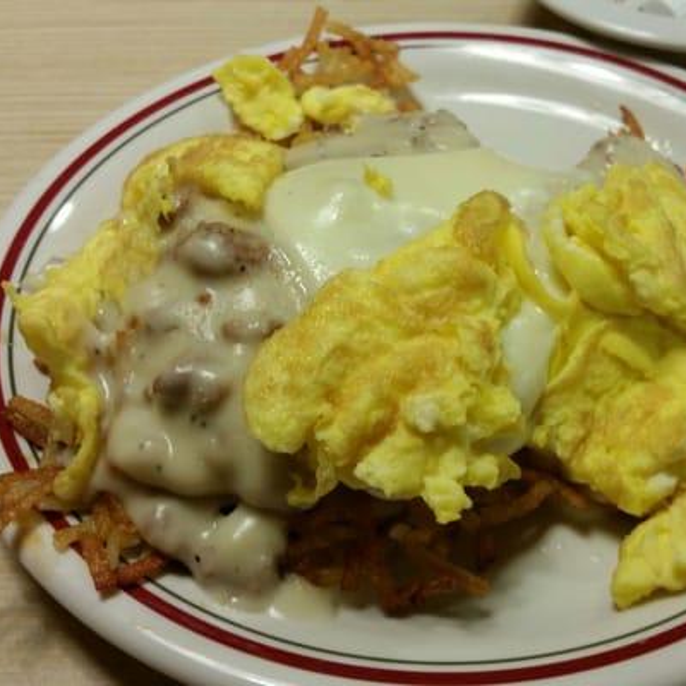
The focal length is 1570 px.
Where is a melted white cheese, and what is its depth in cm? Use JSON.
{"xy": [414, 210], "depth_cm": 49.5}
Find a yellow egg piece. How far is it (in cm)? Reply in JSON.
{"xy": [122, 270], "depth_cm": 50.5}
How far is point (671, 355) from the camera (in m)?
0.49
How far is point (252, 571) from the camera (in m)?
0.47
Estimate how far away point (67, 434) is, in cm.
48.8
